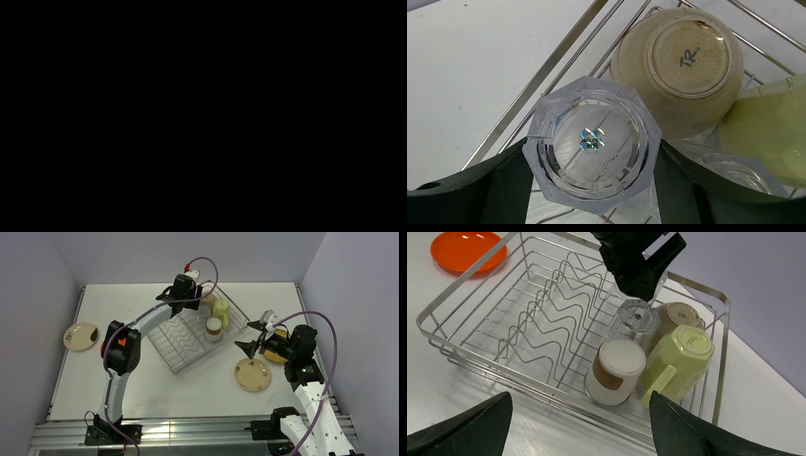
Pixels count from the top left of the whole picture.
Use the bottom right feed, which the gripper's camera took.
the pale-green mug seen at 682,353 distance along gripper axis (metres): 0.160
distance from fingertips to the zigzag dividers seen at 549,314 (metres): 0.401
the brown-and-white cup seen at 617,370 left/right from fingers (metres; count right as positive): +0.040
